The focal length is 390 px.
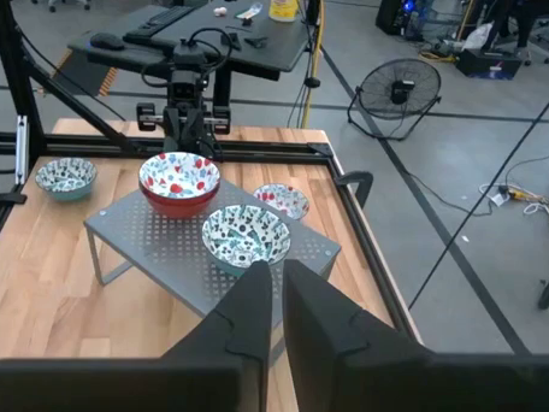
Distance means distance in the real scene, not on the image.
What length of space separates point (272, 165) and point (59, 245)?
53.6cm

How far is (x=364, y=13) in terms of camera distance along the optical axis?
5546 mm

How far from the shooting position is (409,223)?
2.273m

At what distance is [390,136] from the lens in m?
3.021

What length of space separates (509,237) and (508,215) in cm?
23.0

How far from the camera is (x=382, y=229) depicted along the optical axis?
86.64 inches

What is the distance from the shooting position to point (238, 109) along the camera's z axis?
2.971 m

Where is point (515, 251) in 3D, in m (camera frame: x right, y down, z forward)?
(1.309, 0.248, 2.223)

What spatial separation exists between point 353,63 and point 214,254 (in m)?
3.958

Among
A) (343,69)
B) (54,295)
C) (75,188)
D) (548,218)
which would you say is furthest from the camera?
(343,69)

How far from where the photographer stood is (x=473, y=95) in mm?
3881

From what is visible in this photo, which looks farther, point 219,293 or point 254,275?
point 219,293

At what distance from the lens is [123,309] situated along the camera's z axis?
0.627 metres

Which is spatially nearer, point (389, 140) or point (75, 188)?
point (75, 188)

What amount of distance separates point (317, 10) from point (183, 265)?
1300 mm

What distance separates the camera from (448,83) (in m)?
4.012

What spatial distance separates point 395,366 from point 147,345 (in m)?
0.611

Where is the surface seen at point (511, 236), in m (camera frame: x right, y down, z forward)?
(1.333, 0.176, 2.309)

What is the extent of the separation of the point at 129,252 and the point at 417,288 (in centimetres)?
166.3

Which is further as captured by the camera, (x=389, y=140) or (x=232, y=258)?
(x=389, y=140)

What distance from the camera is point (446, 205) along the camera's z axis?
2.456 m

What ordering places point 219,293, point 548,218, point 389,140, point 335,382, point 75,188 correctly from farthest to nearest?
point 389,140 → point 548,218 → point 75,188 → point 219,293 → point 335,382

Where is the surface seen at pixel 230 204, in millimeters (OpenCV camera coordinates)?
(-74, -3, 645)
